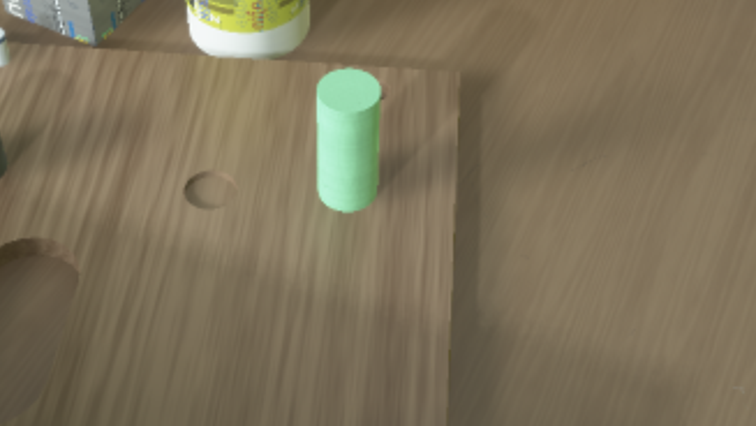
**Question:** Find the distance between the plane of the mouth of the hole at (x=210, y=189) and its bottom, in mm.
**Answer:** 3

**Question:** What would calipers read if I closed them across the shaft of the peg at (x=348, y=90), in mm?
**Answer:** 20

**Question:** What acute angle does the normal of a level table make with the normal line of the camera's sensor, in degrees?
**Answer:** 41

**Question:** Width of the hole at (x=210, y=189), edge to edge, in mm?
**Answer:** 18

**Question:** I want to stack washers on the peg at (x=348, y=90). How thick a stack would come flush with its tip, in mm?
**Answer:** 45

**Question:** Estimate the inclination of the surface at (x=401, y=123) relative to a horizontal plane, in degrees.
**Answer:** 0

